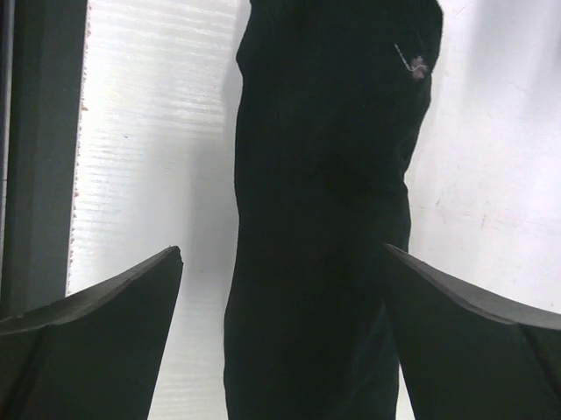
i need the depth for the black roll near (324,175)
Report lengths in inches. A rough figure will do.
about 6 inches
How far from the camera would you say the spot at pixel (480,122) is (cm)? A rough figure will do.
about 23 centimeters
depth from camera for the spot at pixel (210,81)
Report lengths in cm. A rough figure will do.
about 18 centimeters
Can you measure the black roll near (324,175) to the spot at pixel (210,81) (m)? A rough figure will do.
about 0.08 meters
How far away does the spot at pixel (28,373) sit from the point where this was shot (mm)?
about 60 millimeters
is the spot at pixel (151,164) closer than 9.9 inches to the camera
yes
